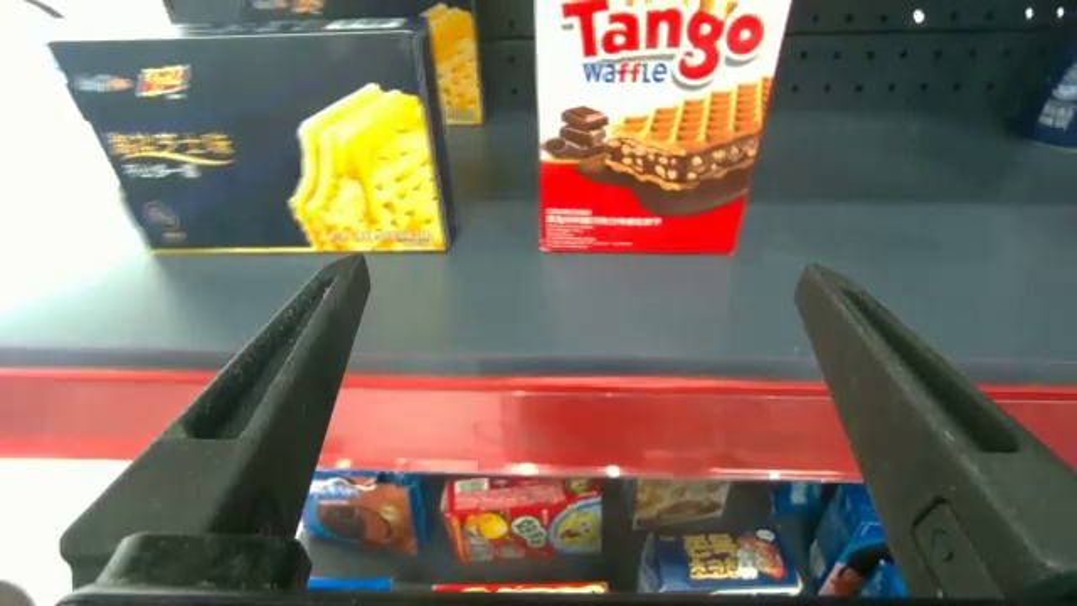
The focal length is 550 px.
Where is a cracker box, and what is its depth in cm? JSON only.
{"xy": [657, 68], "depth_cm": 21.8}
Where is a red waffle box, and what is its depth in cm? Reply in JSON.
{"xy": [517, 519], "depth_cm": 54.3}
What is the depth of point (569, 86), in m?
0.224
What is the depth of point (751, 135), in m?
0.236
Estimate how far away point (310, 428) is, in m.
0.095
